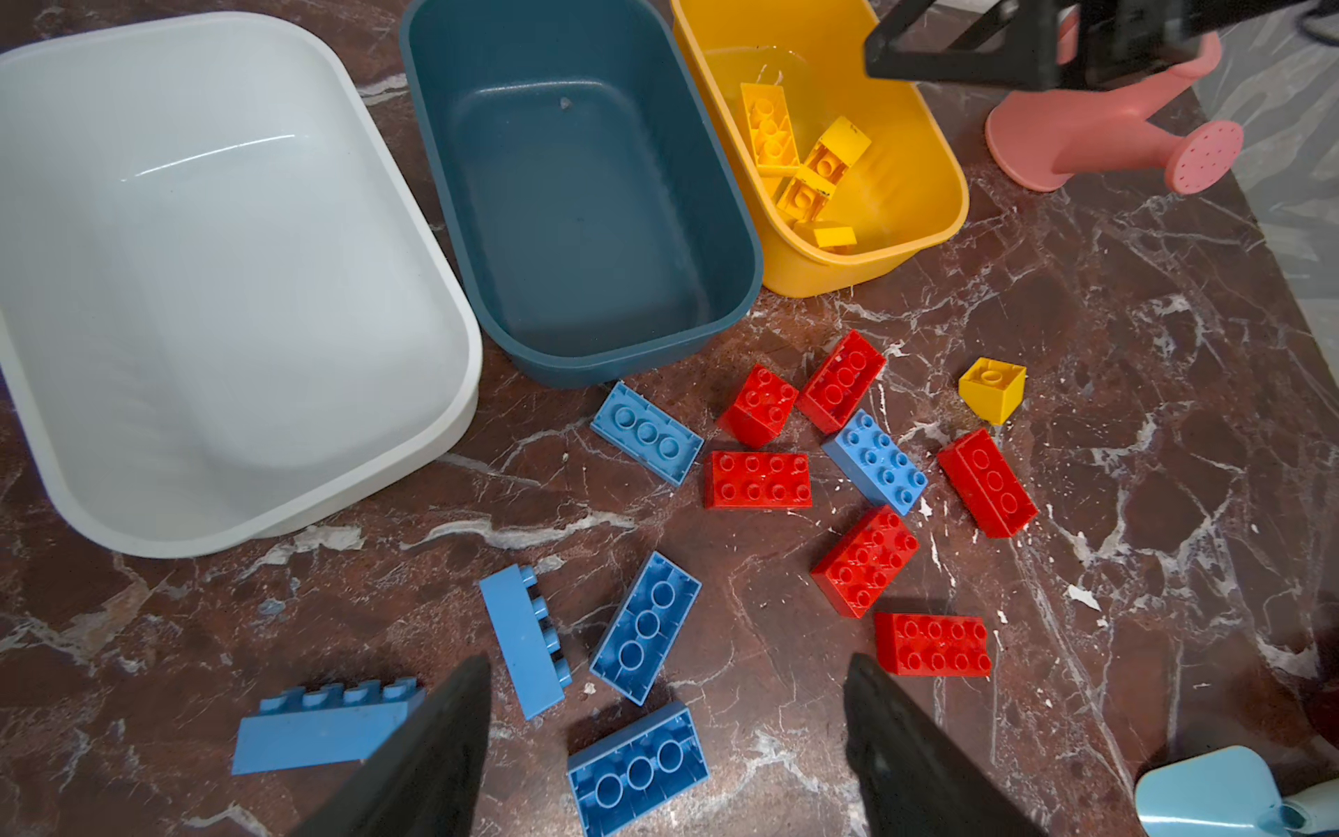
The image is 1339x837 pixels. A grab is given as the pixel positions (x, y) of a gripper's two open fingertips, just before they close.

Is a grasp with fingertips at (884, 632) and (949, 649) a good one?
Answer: No

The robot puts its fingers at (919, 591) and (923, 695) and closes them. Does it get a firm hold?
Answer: Yes

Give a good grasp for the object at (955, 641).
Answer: [[921, 594], [929, 691]]

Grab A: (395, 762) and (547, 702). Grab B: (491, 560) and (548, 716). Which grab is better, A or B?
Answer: B

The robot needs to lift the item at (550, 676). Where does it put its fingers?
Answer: [[485, 654], [572, 609]]

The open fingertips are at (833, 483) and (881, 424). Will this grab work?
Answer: Yes

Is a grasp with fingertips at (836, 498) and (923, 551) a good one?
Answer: Yes

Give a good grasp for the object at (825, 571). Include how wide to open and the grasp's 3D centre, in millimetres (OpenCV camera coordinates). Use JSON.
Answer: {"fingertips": [[812, 462], [914, 458]], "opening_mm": 80, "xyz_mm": [135, 28, 319]}

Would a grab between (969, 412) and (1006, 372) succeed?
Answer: Yes

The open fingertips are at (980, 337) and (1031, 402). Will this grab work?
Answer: No

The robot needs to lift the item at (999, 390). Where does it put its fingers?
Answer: [[947, 347], [1025, 435]]

